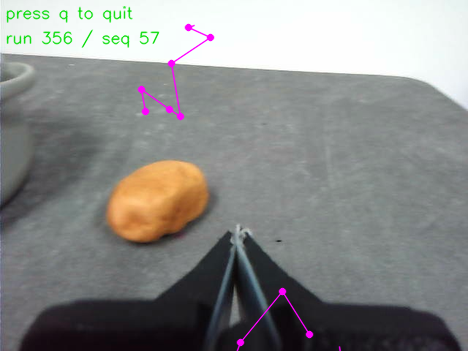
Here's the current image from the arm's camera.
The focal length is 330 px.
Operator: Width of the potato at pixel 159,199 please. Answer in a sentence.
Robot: The estimated width of the potato at pixel 159,199 is 6.2cm.
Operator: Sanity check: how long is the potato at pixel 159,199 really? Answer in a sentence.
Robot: The estimate for the length of the potato at pixel 159,199 is 8.9cm.
